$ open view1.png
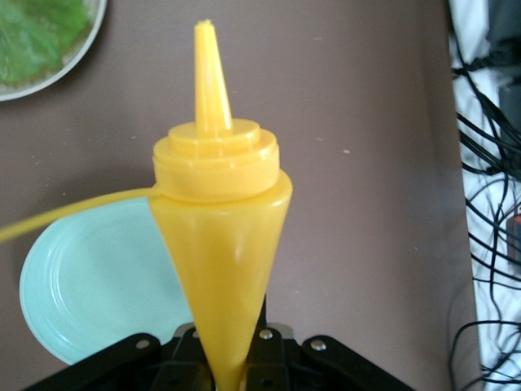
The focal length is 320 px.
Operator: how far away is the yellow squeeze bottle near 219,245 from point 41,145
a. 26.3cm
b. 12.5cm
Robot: a
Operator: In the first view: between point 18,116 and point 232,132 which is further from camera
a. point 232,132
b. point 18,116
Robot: b
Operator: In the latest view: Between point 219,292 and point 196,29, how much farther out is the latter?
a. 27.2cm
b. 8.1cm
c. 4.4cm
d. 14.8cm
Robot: d
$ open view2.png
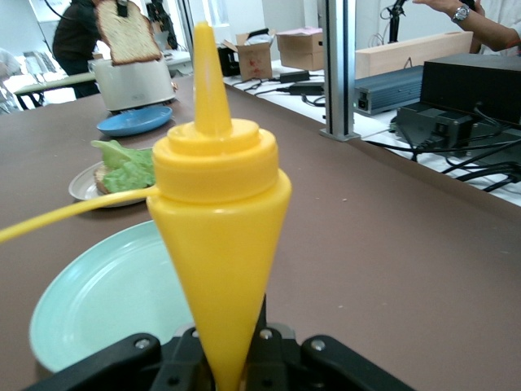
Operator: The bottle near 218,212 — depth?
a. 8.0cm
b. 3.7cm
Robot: a
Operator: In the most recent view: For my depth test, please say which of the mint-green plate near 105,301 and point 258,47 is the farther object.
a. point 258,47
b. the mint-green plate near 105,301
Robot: a
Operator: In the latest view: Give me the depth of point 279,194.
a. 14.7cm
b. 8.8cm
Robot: b
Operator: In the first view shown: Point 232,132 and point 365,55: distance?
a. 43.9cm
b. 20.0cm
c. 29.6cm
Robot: c
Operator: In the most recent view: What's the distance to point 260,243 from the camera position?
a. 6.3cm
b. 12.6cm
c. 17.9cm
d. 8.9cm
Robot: d
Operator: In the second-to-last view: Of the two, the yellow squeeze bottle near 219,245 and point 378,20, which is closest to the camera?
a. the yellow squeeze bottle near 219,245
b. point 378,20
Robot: a
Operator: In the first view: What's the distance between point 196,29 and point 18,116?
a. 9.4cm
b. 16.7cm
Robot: b
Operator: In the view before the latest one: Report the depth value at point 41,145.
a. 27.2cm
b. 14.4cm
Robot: a
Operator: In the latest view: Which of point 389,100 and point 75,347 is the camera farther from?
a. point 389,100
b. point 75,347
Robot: a
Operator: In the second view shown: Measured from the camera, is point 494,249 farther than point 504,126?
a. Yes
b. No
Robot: b
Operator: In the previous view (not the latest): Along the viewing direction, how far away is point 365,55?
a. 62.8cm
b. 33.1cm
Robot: b
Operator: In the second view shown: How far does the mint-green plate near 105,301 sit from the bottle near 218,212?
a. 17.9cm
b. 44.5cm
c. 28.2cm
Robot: c
